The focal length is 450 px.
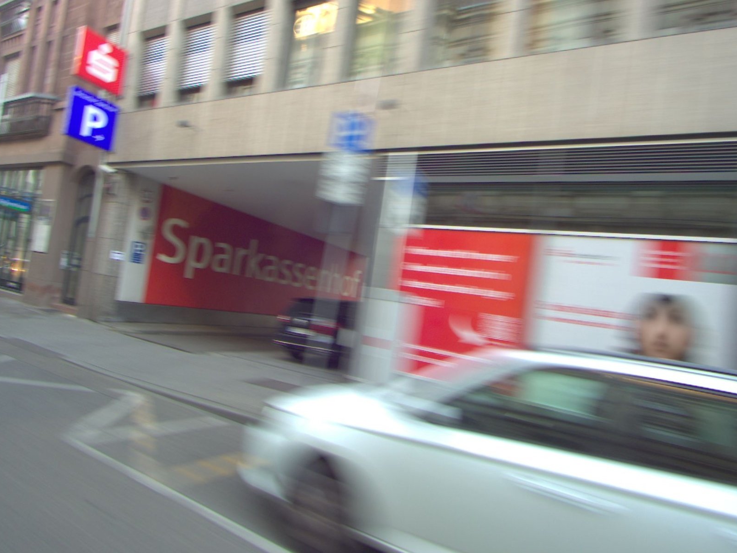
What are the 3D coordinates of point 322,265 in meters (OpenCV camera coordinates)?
(-2.14, -0.49, 20.89)

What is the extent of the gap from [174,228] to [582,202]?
1119 centimetres

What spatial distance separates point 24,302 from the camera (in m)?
13.1

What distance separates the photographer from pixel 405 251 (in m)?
7.84

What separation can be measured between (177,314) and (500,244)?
1069cm

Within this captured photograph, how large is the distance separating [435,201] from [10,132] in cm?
1464

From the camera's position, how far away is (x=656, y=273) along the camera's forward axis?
618 centimetres

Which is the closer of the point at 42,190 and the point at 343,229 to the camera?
the point at 343,229

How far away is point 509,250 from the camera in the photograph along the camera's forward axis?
705 centimetres

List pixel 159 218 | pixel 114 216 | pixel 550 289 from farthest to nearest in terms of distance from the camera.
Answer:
pixel 159 218 → pixel 114 216 → pixel 550 289

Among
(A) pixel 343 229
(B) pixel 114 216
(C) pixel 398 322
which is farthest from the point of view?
(B) pixel 114 216

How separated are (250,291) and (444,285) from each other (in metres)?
11.0

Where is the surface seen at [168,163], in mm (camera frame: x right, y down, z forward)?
(-4951, -2673, 11047)

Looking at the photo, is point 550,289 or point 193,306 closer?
point 550,289

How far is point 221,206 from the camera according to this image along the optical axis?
15.2 meters

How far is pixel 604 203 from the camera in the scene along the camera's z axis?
7.60m

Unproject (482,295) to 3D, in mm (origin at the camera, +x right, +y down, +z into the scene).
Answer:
(1751, 286, 7166)

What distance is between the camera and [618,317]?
630 centimetres

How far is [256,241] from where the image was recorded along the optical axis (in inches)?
664

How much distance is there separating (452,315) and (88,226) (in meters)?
11.3

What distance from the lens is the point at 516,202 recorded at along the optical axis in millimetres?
8396

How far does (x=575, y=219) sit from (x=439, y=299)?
3371mm

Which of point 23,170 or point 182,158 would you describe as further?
point 23,170
